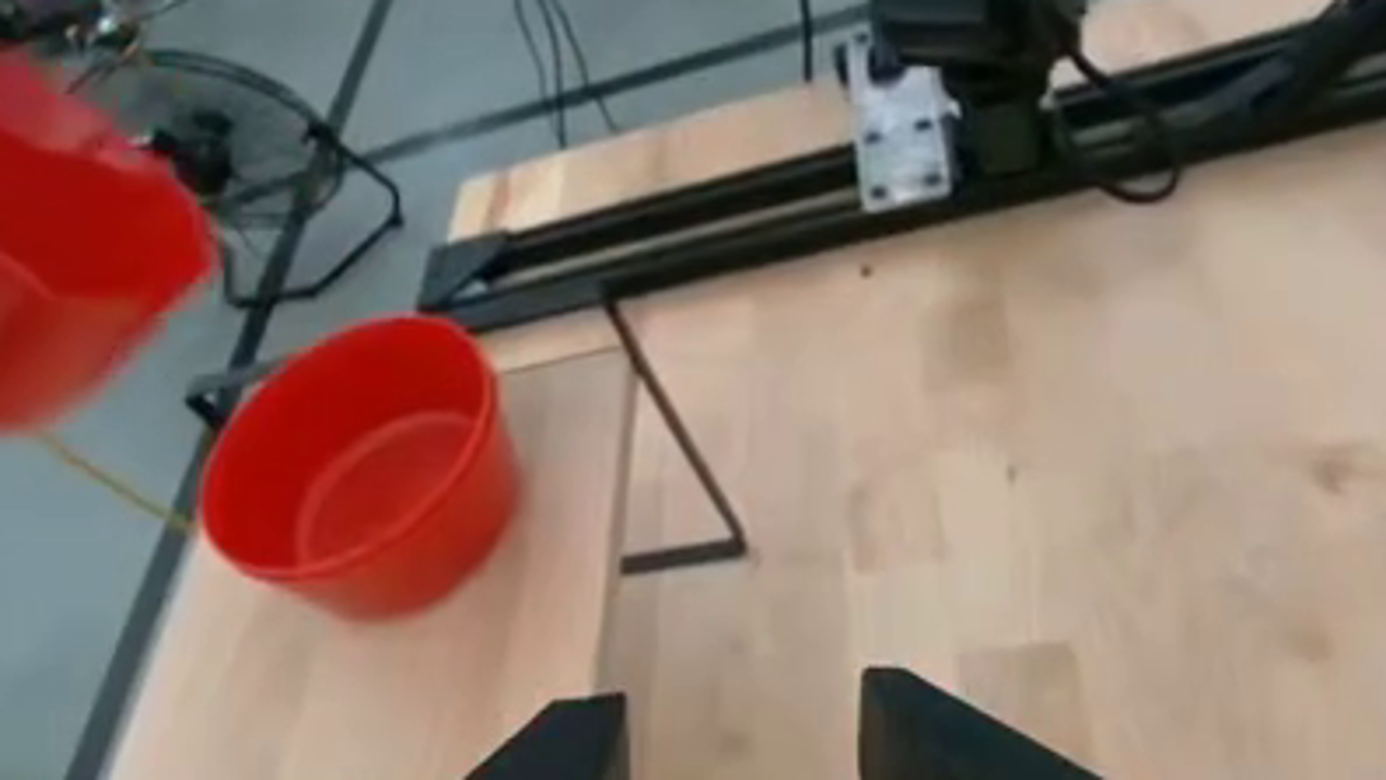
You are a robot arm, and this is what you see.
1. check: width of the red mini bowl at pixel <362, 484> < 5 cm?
No.
